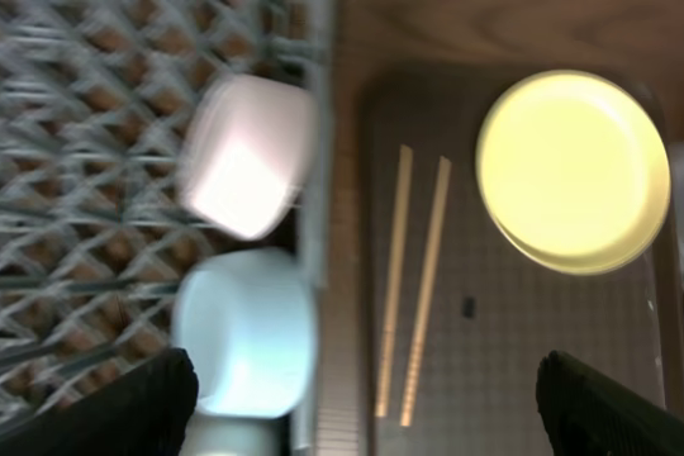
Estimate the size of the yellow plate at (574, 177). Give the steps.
Actual size ≈ 18.6 cm
Opposite edges: (573, 71), (573, 272)
Apparent size = 272 - 71 = 201 px
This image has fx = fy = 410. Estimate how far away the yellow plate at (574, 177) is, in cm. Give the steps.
Depth = focal length · actual size / apparent size = 410 · 18.6 / 201 = 37.9 cm
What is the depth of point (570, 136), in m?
0.390
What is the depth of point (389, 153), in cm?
37.4
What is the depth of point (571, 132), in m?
0.391
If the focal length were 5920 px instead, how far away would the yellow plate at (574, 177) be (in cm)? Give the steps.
Depth = focal length · actual size / apparent size = 5920 · 18.6 / 201 = 547.8 cm
